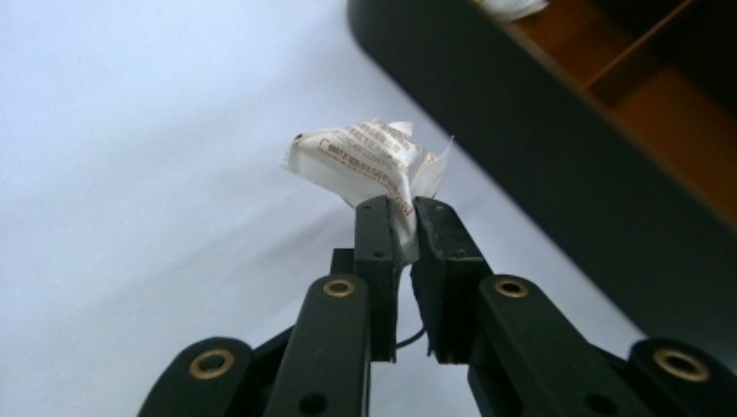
Operator: Can you tell me whether the dark tray wall at pixel x=539, y=174 or pixel x=371, y=59 is closer to the camera?
Robot: dark tray wall at pixel x=539, y=174
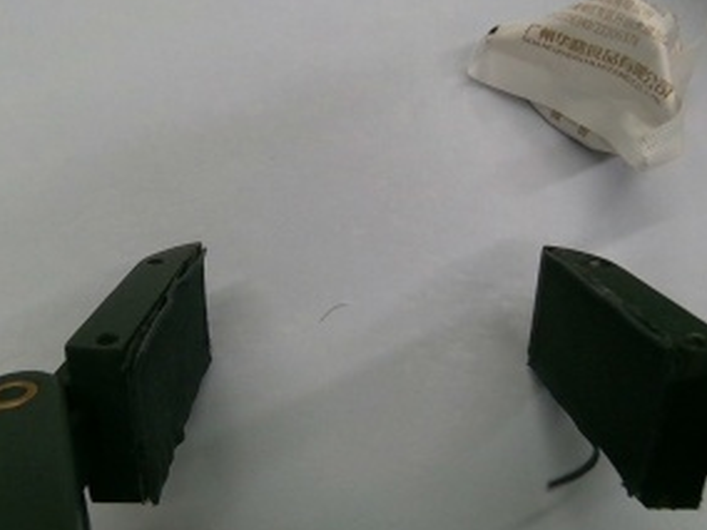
Operator: Can you tell me whether pixel x=227, y=31 or pixel x=633, y=93 is closer to the camera?
Robot: pixel x=633, y=93
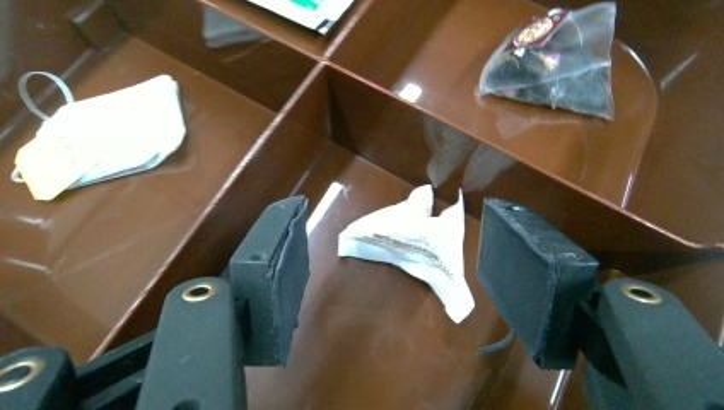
Operator: Can you tell me whether pixel x=554, y=111 or pixel x=280, y=192 is closer to the camera?
Robot: pixel x=280, y=192
